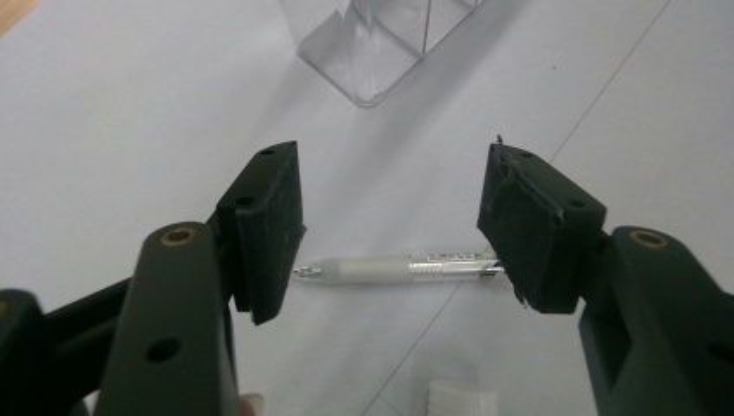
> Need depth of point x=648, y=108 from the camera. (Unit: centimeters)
18.3
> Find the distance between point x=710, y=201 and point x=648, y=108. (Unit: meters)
0.051
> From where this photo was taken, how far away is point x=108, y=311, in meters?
0.070
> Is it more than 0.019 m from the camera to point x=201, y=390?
yes
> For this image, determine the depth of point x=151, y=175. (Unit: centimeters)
19.3
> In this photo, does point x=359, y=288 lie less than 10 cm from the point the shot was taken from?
no
